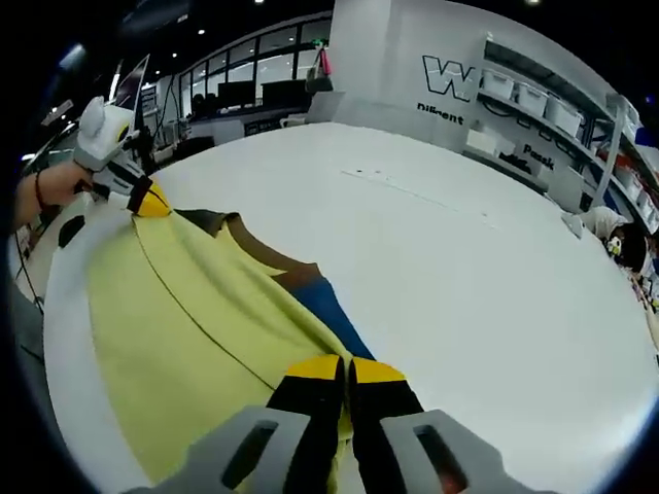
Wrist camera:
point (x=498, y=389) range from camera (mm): 102
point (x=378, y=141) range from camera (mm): 620
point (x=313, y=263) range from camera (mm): 179
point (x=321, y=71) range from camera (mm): 1743
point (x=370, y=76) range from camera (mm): 1722
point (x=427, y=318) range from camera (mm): 150
